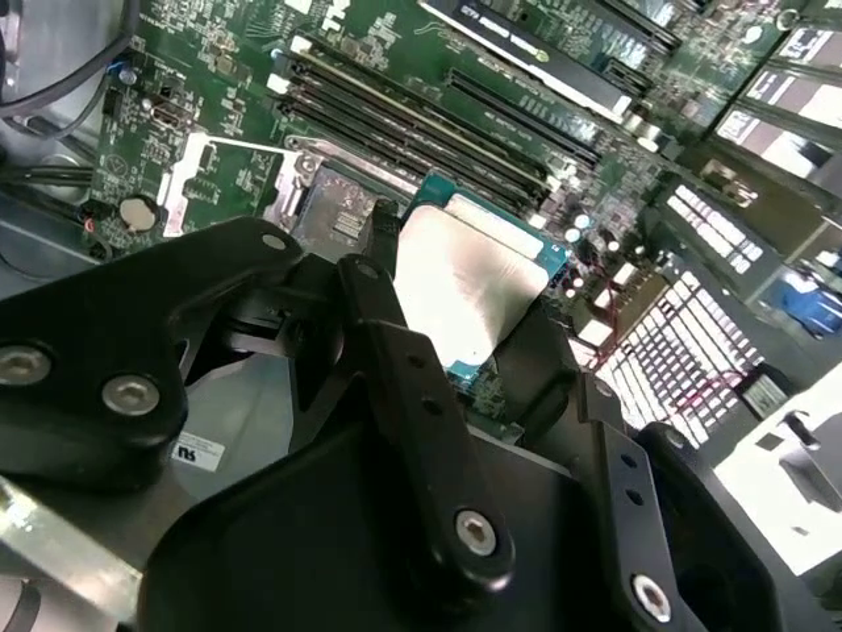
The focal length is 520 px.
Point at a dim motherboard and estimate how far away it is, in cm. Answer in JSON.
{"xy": [188, 141], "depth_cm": 23.5}
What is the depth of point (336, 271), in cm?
11.0
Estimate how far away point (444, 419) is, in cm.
7.6
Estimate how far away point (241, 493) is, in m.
0.06
